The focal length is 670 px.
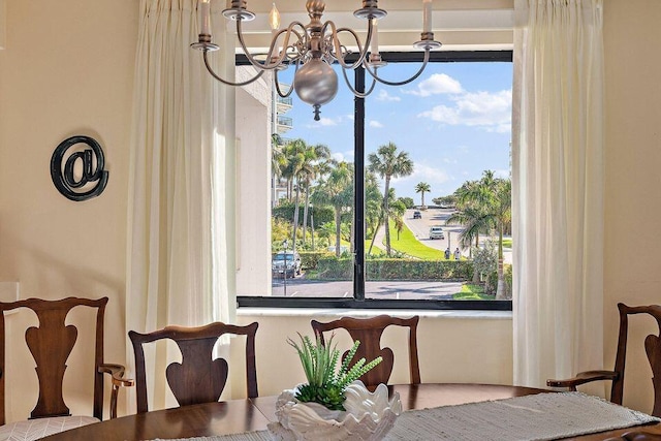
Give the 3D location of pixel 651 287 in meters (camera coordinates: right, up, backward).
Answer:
(1.65, -0.35, -3.43)

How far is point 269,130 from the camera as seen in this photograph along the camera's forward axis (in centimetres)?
395

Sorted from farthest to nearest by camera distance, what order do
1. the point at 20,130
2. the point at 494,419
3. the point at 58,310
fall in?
the point at 20,130
the point at 58,310
the point at 494,419

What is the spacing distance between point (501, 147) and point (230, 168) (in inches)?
60.9

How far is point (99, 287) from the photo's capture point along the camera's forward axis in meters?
3.59

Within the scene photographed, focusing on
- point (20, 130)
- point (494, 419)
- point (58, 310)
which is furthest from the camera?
point (20, 130)

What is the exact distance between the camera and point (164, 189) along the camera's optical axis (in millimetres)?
3475

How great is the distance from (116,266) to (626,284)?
269 cm

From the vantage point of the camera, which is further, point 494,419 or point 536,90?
point 536,90

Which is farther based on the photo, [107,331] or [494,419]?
[107,331]

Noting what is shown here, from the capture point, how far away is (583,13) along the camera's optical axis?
335cm

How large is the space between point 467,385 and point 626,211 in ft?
4.95

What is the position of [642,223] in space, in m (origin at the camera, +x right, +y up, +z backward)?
(1.62, -0.02, -3.44)

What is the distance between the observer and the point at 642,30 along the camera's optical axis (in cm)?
342

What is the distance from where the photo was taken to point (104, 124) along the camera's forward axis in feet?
11.8

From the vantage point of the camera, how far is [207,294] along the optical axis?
3.41 metres

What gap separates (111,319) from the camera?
357cm

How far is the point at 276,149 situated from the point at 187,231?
83cm

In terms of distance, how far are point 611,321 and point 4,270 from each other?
3247mm

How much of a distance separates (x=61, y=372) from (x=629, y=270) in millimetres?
2827

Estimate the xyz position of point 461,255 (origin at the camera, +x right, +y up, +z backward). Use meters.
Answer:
(0.76, -0.20, -3.87)

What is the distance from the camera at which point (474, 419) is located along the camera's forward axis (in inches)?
82.8
